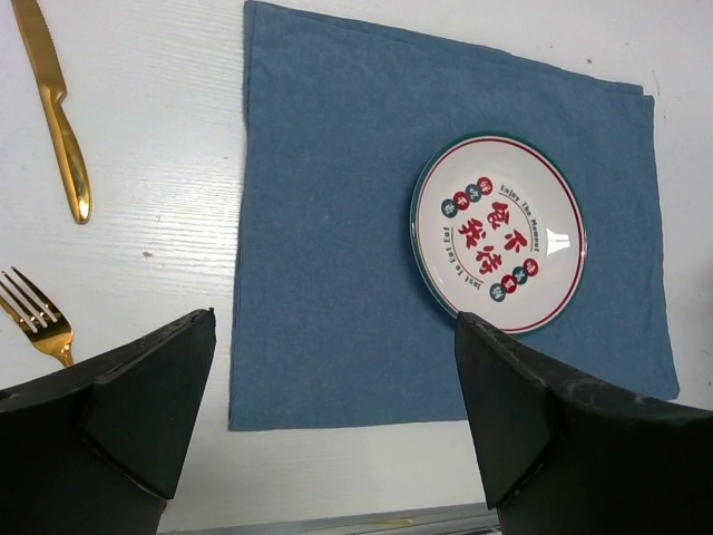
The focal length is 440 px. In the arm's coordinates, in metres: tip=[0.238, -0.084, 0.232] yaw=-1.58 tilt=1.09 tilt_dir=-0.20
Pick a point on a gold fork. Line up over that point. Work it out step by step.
Gold fork: at (48, 331)
Where the gripper would land: (250, 335)
Error right in the picture ≈ -0.143 m
Error up in the picture ≈ 0.002 m
Picture right, in the arm's axes = (cos(yaw), sin(yaw)) = (cos(-1.58), sin(-1.58)) = (-0.009, -1.000)
Picture up, in the arm's axes = (-sin(yaw), cos(yaw)) = (1.000, -0.009)
Move = error right × picture right + error up × picture up = -0.143 × (-0.009, -1.000) + 0.002 × (1.000, -0.009) = (0.003, 0.143) m
Target = tip + move = (0.238, -0.084) + (0.003, 0.143) = (0.241, 0.059) m
Length of the move = √(0.003² + 0.143²) = 0.143 m
Already lined up (within 0.02 m)? 0.143 ≥ 0.02, so no
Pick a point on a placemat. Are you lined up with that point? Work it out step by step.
Placemat: at (342, 337)
Where the gripper would land: (250, 335)
Error right in the picture ≈ 0.077 m
Error up in the picture ≈ 0.000 m
Picture right, in the arm's axes = (cos(yaw), sin(yaw)) = (cos(-1.58), sin(-1.58)) = (-0.009, -1.000)
Picture up, in the arm's axes = (-sin(yaw), cos(yaw)) = (1.000, -0.009)
Move = error right × picture right + error up × picture up = 0.077 × (-0.009, -1.000) + 0.000 × (1.000, -0.009) = (-0.001, -0.077) m
Target = tip + move = (0.238, -0.084) + (-0.001, -0.077) = (0.237, -0.161) m
Length of the move = √((-0.001)² + (-0.077)²) = 0.077 m
Lined up (within 0.02 m)? 0.077 ≥ 0.02, so no
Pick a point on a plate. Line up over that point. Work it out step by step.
Plate: at (498, 239)
Where the gripper would land: (250, 335)
Error right in the picture ≈ 0.237 m
Error up in the picture ≈ 0.096 m
Picture right, in the arm's axes = (cos(yaw), sin(yaw)) = (cos(-1.58), sin(-1.58)) = (-0.009, -1.000)
Picture up, in the arm's axes = (-sin(yaw), cos(yaw)) = (1.000, -0.009)
Move = error right × picture right + error up × picture up = 0.237 × (-0.009, -1.000) + 0.096 × (1.000, -0.009) = (0.094, -0.238) m
Target = tip + move = (0.238, -0.084) + (0.094, -0.238) = (0.332, -0.322) m
Length of the move = √(0.094² + (-0.238)²) = 0.256 m
Already lined up (within 0.02 m)? 0.256 ≥ 0.02, so no
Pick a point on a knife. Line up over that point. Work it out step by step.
Knife: at (30, 21)
Where the gripper would land: (250, 335)
Error right in the picture ≈ -0.175 m
Error up in the picture ≈ 0.235 m
Picture right, in the arm's axes = (cos(yaw), sin(yaw)) = (cos(-1.58), sin(-1.58)) = (-0.009, -1.000)
Picture up, in the arm's axes = (-sin(yaw), cos(yaw)) = (1.000, -0.009)
Move = error right × picture right + error up × picture up = -0.175 × (-0.009, -1.000) + 0.235 × (1.000, -0.009) = (0.237, 0.173) m
Target = tip + move = (0.238, -0.084) + (0.237, 0.173) = (0.475, 0.089) m
Length of the move = √(0.237² + 0.173²) = 0.293 m
Already lined up (within 0.02 m)? 0.293 ≥ 0.02, so no
